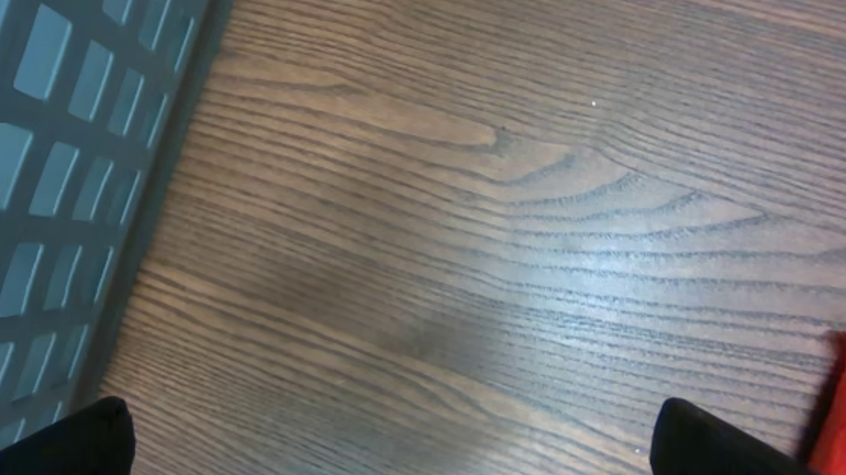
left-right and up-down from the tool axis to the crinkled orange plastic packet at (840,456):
Right by 0.197 m / down by 0.100 m
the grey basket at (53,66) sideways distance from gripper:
Left by 0.102 m
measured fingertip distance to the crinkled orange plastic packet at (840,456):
0.235 m
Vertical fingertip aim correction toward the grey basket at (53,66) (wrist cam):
Up
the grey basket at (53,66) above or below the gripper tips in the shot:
Above
